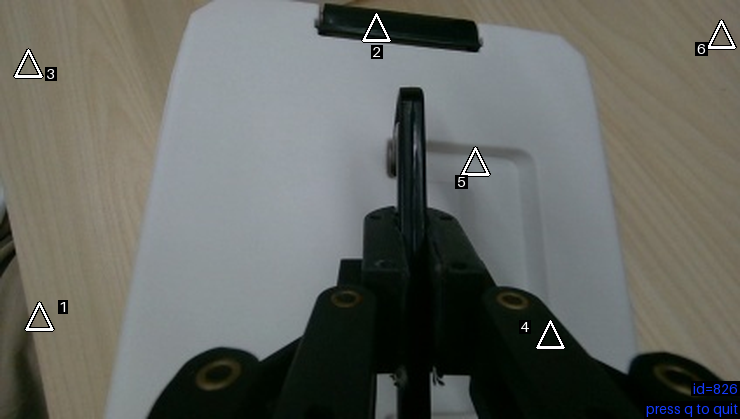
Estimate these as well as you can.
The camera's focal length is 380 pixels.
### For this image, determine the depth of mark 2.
15.3 cm

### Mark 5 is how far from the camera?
14.7 cm

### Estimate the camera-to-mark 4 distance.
6.0 cm

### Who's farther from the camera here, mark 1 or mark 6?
mark 6

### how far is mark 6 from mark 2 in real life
22.3 cm

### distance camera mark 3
23.6 cm

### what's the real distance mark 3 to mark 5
27.9 cm

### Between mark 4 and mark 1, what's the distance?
24.2 cm

